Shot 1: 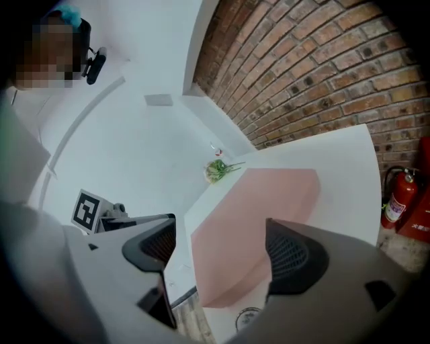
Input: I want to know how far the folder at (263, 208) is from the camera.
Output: Roughly 7.3 inches from the viewpoint.
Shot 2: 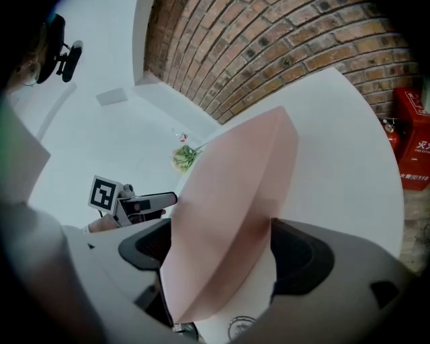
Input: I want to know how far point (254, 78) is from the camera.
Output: Maybe 14.9 inches.
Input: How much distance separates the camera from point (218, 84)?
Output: Estimated at 18.9 inches.
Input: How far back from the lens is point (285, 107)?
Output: It's 7.6 inches away.
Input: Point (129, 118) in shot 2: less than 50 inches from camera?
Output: Yes
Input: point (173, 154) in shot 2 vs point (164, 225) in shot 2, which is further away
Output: Point (173, 154) in shot 2 is deeper.
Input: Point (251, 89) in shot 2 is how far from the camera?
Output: 17.2 inches, roughly.
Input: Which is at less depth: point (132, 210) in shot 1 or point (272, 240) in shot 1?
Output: Point (272, 240) in shot 1 is closer.
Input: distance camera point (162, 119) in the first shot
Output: It's roughly 29.9 inches from the lens.
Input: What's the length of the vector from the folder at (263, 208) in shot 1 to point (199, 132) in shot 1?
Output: approx 31.8 inches
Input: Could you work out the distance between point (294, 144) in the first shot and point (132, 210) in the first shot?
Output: Looks like 42.6 inches.
